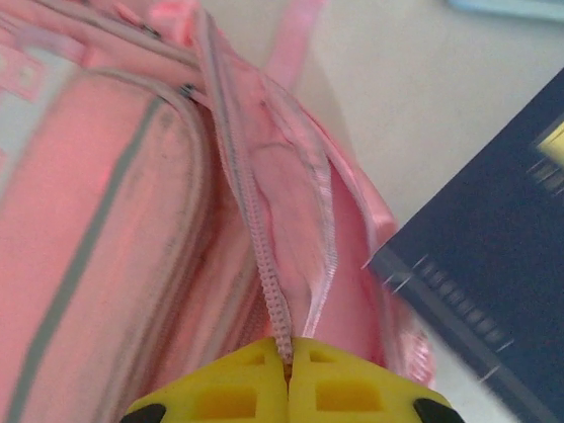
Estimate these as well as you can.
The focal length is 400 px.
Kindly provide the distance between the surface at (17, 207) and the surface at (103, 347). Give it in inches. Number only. 4.4
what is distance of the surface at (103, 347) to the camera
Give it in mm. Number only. 225
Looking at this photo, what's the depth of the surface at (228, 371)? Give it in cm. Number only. 7.5
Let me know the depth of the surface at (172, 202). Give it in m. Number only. 0.235
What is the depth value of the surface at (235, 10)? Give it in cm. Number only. 33.7
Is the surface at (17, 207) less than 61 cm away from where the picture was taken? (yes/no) yes
